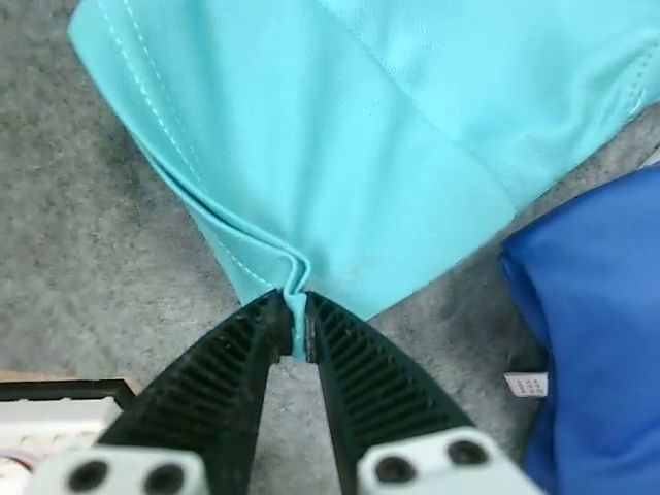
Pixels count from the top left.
- Tell me the distance between the camera and the blue shirt at pixel [599, 308].
- approximately 6.0 inches
- How far is the blue shirt at pixel [599, 308] from the spot at [560, 344]?
- approximately 0.7 inches
- Give me the depth of the spot at [642, 369].
- approximately 6.4 inches
